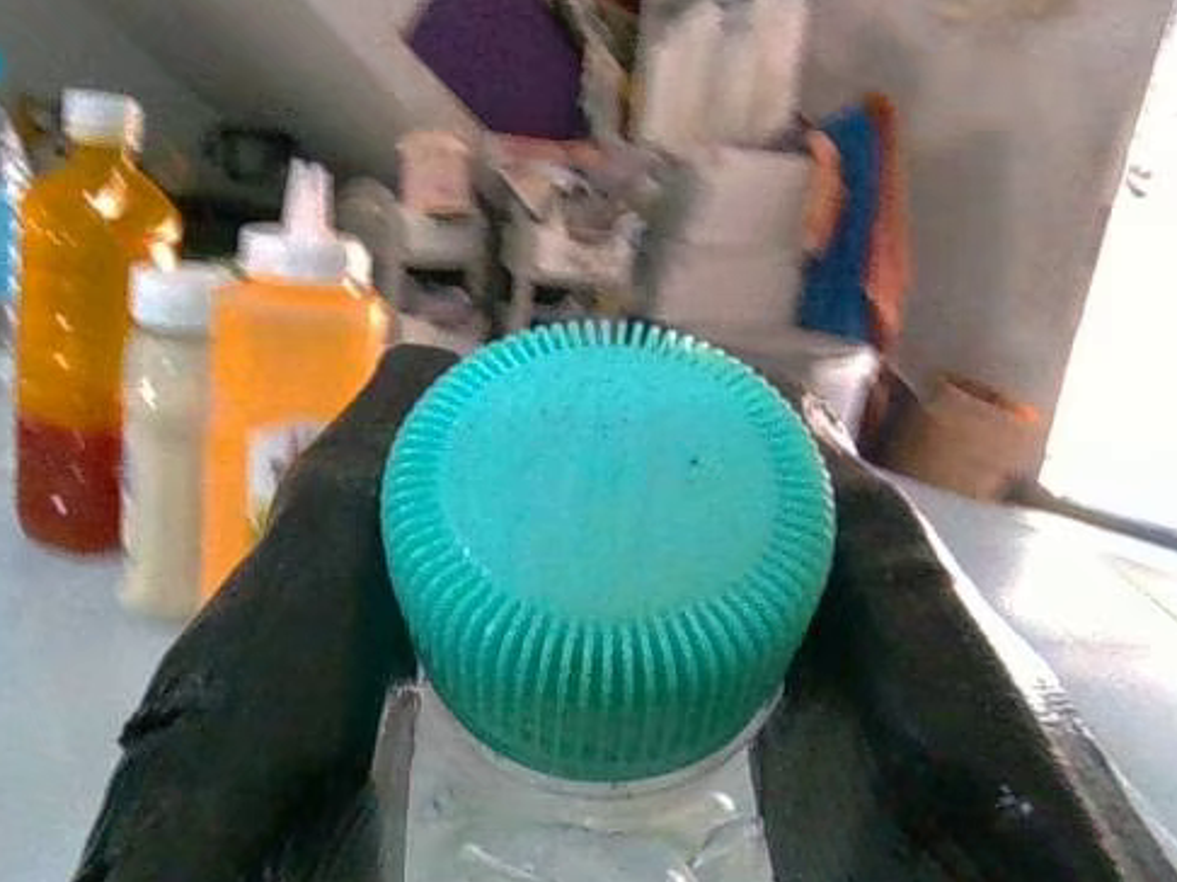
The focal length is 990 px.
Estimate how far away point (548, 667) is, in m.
0.062
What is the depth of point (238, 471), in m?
0.316
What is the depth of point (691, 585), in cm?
6.3
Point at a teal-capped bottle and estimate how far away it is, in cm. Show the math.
Position in the image: (613, 524)
Edges: (420, 653), (793, 653)
Size in pixels = 793 - 420 = 373 px
Physical size ≈ 2.5 cm
Depth = focal length * physical size / size in pixels = 990 * 2.5 / 373 = 6.6 cm
